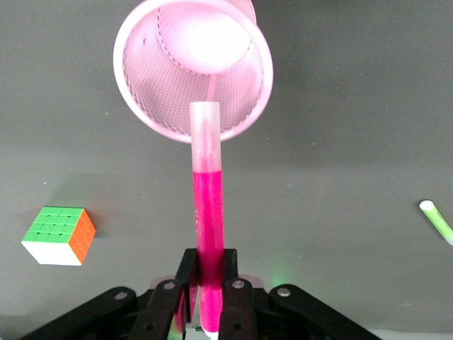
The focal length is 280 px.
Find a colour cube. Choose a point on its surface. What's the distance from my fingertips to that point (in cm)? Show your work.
Where the fingertips would meet: at (211, 276), depth ~ 16.4 cm
Colour cube: at (59, 237), depth ~ 35.9 cm
Ahead = object depth - fingertip depth = 35.9 - 16.4 = 19.5 cm
Right of the fingertips ~ -21.3 cm
Down from the fingertips ~ 2.3 cm
Distance = sqrt(ahead**2 + right**2 + down**2) = sqrt(19.5**2 + (-21.3)**2 + 2.3**2) = 29.0 cm
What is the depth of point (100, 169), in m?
0.34
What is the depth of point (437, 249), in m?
0.45
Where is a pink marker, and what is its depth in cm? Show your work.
Pixel: (205, 112)
Opposite edges: (195, 220), (223, 219)
Size in the image = sqrt((223 - 195)**2 + (220 - 219)**2) = 28 px
Real size ~ 1.4 cm
Distance from the camera = focal length * real size / size in the image = 280 * 1.4 / 28 = 14.0 cm
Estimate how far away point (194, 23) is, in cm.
21.2
